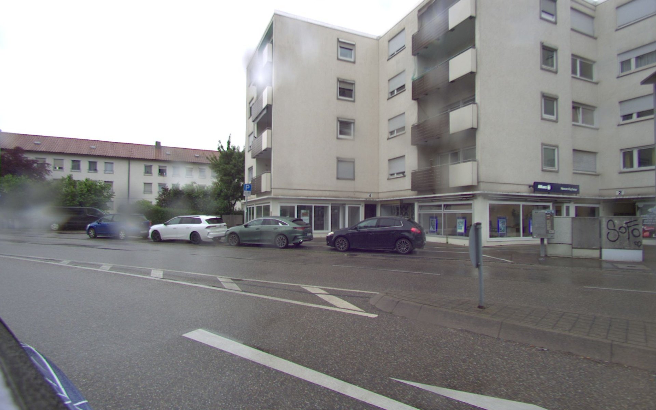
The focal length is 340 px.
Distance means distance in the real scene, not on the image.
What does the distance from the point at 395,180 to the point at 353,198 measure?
3.15 m

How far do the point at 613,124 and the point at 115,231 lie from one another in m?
29.9

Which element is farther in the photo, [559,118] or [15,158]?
[15,158]

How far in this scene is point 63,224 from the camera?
92.3 ft

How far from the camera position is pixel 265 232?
15841 mm

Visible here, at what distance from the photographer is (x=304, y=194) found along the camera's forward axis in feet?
73.5

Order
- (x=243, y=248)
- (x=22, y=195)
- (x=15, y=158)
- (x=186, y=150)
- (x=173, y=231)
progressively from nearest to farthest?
1. (x=243, y=248)
2. (x=173, y=231)
3. (x=22, y=195)
4. (x=15, y=158)
5. (x=186, y=150)

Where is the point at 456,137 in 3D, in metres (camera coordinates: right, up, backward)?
(7.80, 3.74, -19.80)

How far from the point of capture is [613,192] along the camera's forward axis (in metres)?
20.2

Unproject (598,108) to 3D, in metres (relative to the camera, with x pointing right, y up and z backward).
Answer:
(16.85, 5.66, -20.84)

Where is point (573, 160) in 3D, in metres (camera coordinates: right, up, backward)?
(14.49, 2.42, -19.69)

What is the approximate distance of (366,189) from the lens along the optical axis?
80.6 feet

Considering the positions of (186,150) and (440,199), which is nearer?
(440,199)

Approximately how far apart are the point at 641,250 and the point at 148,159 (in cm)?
5337

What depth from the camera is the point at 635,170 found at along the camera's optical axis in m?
19.1

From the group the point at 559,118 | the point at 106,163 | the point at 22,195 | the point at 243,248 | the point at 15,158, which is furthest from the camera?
the point at 106,163

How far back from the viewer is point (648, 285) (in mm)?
11216

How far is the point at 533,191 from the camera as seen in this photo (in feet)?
57.6

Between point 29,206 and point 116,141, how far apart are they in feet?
81.9

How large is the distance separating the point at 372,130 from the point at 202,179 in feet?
119

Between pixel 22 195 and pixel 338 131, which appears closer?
pixel 338 131

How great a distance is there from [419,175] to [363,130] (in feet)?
20.8

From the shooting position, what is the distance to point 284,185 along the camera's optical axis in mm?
22067
